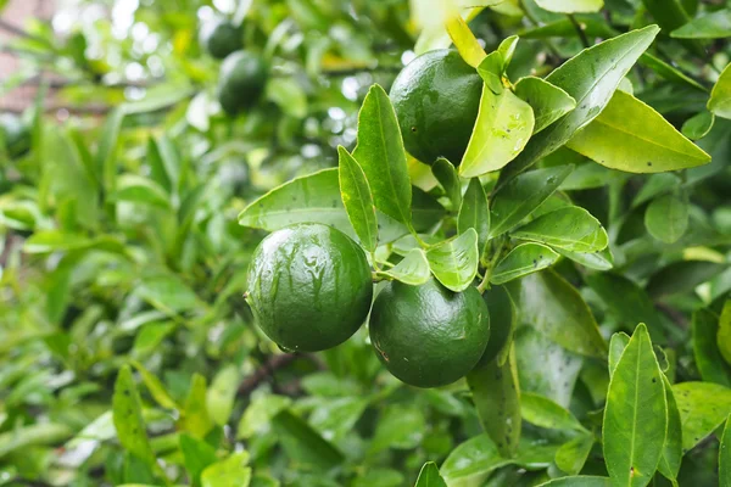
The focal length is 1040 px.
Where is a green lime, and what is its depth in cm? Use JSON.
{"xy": [310, 286], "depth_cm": 45.1}
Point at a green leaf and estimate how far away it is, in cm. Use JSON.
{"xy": [586, 91], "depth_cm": 46.1}
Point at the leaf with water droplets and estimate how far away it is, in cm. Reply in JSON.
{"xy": [497, 133], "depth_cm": 45.7}
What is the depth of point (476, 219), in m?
0.484
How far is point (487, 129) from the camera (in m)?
0.457
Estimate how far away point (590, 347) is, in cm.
54.8
